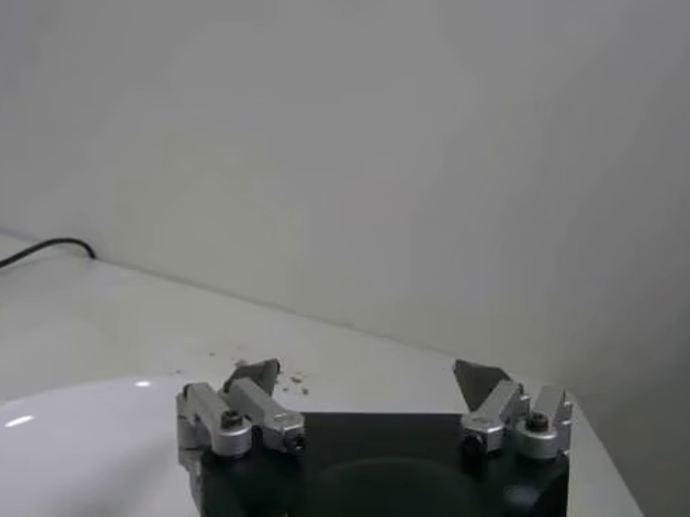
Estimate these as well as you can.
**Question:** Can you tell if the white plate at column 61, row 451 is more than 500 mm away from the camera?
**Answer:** no

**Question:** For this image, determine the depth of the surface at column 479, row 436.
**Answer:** 146 mm

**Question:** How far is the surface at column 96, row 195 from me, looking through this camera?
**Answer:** 602 mm

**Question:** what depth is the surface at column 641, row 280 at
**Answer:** 490 mm

